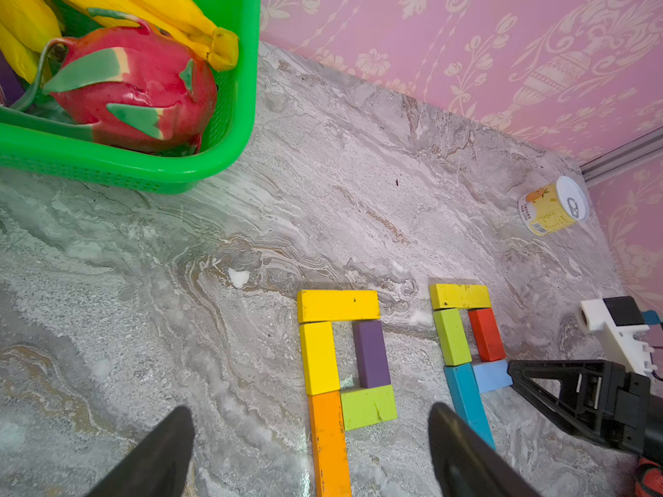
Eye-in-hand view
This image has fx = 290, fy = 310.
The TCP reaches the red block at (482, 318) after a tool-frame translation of 22.2 centimetres right, 15.0 centimetres down and 23.6 centimetres forward.
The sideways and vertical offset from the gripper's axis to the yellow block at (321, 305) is 1.1 centimetres right and 8.8 centimetres down.
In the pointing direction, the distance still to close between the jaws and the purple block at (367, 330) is 17.6 centimetres.
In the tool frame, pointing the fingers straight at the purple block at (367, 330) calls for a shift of 6.0 centimetres right and 11.7 centimetres down.
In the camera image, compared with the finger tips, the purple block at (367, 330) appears higher.
